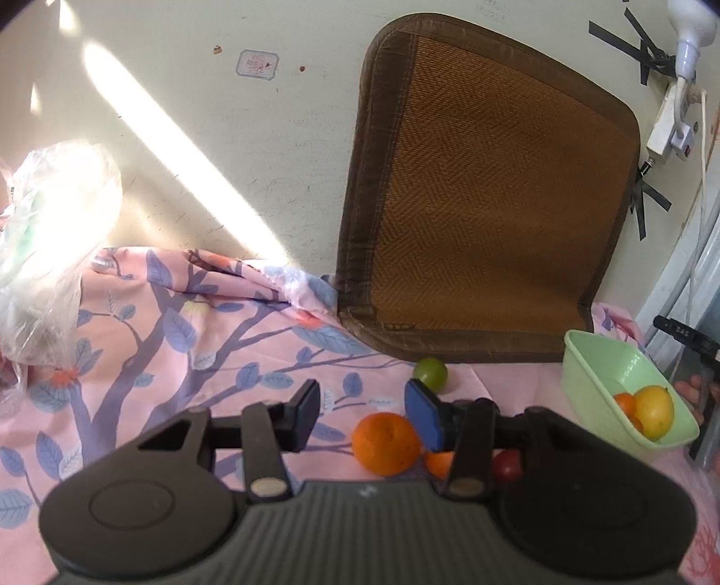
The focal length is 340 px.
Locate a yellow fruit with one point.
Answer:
(653,412)

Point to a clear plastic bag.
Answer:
[49, 251]

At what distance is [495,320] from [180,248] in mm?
358

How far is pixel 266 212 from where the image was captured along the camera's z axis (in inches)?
11.93

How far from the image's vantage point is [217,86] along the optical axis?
0.721 ft

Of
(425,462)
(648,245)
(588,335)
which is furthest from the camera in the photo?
(648,245)

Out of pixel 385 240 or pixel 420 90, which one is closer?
pixel 420 90

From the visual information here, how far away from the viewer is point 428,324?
0.339 m

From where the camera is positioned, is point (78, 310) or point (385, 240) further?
point (385, 240)

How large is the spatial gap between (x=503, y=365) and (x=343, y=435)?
0.657 feet

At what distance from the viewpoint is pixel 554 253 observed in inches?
14.57

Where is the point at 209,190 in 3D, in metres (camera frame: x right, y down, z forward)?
(-0.148, -0.112, 0.277)

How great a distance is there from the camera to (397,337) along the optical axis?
31.3cm

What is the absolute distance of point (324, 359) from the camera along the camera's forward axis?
0.271 m

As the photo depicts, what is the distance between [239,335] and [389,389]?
0.431ft

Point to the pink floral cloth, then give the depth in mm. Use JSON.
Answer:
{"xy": [189, 341], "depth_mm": 234}

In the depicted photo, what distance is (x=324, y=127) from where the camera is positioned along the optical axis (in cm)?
26.5

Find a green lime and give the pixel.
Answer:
(430, 374)

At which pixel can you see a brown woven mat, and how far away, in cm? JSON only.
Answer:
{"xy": [486, 198], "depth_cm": 31.9}

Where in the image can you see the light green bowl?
(603, 373)

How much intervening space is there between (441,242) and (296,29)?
0.253 meters

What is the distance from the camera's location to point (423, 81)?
0.784 ft

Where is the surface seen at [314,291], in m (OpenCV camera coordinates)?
(-0.050, -0.017, 0.313)
